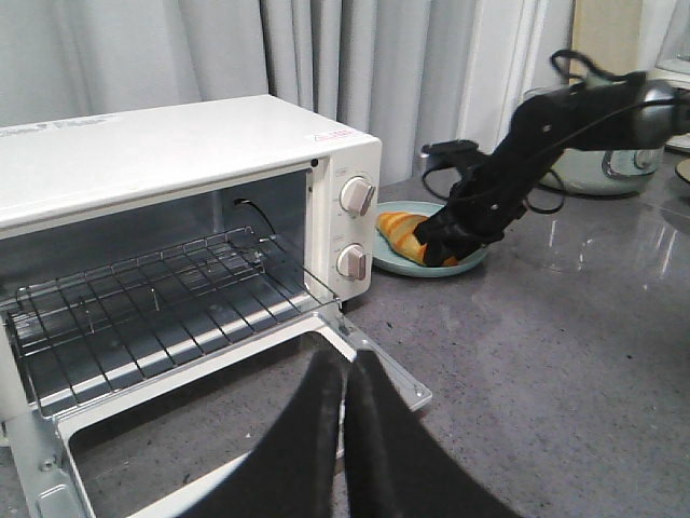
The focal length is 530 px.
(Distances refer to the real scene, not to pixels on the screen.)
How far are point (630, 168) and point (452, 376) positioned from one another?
1.893 feet

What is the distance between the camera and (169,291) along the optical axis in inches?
21.34

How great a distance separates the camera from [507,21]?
97.4 cm

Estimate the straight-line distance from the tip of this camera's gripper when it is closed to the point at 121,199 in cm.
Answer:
29.7

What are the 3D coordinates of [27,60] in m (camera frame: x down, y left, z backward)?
(-0.172, 0.311, -0.524)

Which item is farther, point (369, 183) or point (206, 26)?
point (206, 26)

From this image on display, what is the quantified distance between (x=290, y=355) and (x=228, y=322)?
2.76 inches

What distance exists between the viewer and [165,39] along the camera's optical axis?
1.907ft

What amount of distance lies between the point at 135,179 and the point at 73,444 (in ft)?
0.702

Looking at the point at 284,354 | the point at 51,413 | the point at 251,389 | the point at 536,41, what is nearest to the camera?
the point at 51,413

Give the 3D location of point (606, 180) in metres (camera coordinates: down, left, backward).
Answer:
(-0.094, -0.433, -0.889)

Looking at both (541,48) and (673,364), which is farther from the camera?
(541,48)

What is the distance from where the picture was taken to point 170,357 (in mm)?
442

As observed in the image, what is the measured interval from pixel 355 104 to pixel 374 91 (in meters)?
0.062

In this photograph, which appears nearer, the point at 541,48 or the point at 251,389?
the point at 251,389

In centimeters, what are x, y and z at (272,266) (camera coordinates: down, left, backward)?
(3.1, 8.0, -58.0)

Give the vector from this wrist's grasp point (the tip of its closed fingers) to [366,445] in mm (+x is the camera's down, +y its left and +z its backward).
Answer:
(-3, -3, 40)

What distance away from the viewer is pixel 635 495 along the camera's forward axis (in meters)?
0.406

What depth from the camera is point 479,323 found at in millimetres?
590

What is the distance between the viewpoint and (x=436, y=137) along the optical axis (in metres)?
1.008

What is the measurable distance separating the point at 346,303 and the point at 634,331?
0.318 meters

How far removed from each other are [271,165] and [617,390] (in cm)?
38.4

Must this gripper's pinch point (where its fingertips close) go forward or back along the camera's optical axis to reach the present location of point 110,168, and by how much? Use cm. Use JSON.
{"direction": "forward", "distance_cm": 28.3}

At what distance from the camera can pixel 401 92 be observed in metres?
0.894

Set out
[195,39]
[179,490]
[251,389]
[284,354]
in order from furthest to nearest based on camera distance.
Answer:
[195,39]
[284,354]
[251,389]
[179,490]

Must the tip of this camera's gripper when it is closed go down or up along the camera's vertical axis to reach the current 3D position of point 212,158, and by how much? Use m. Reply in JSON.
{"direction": "up", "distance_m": 0.097}

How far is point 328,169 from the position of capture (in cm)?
47.7
